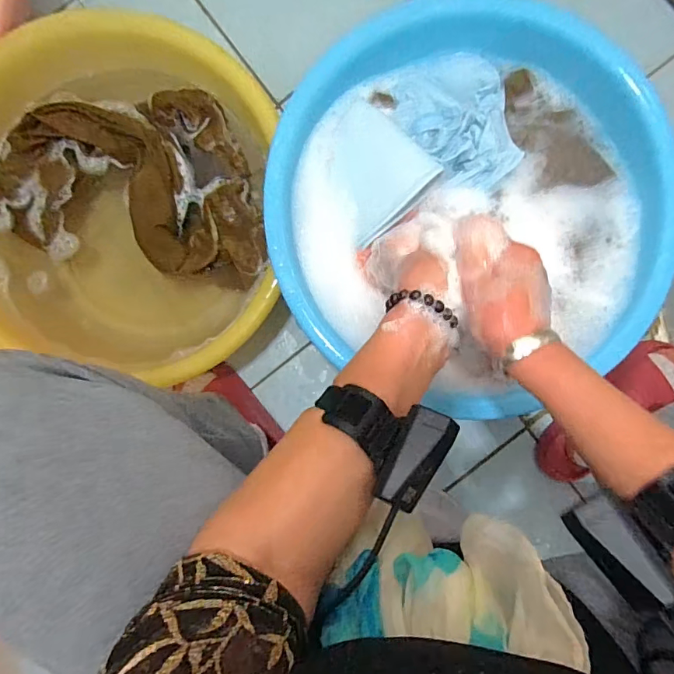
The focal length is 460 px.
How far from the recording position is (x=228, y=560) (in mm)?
254

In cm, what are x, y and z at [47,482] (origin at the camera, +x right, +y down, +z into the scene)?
(-14.3, 7.3, 23.2)

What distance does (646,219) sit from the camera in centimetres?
51.3

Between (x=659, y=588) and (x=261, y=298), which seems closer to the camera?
(x=659, y=588)

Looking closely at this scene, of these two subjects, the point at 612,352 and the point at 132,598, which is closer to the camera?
the point at 132,598

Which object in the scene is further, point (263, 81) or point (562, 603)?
point (263, 81)

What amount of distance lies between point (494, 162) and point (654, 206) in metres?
0.185

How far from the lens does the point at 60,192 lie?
0.619 m

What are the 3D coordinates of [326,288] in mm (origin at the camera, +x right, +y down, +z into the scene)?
(-9, -53, 523)

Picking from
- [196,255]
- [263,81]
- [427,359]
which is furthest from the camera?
[263,81]

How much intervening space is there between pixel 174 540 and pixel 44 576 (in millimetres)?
66

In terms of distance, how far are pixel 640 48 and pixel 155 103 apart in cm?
71.6

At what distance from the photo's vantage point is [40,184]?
62.0 cm

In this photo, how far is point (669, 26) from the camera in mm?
689

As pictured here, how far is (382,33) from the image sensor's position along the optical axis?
0.555m

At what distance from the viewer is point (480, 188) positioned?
1.742ft

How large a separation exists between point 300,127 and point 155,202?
0.194 m

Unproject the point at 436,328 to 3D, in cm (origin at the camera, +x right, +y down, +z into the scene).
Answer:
(7.9, -0.6, 35.8)

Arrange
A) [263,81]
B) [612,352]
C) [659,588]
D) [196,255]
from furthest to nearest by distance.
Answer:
[263,81] → [196,255] → [612,352] → [659,588]

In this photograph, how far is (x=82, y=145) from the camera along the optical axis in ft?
2.012

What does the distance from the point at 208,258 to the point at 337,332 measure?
0.203 metres

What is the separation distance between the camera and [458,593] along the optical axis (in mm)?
237

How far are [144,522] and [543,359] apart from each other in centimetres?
28.2
